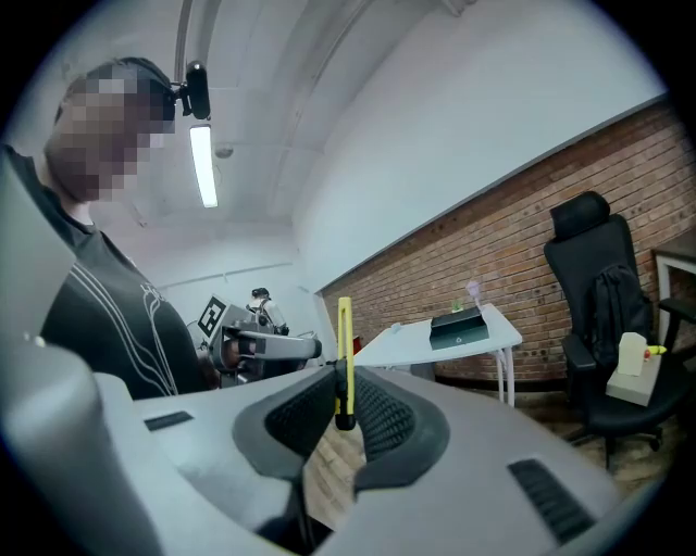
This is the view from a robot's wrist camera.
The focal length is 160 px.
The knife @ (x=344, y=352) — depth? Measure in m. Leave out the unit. 0.11
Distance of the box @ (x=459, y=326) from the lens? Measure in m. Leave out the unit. 0.65
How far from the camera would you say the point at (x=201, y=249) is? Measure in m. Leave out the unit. 2.06
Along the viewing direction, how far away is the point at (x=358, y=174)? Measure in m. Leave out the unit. 1.46
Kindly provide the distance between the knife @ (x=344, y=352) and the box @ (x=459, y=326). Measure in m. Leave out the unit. 0.75
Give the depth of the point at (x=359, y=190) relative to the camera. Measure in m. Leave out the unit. 1.50
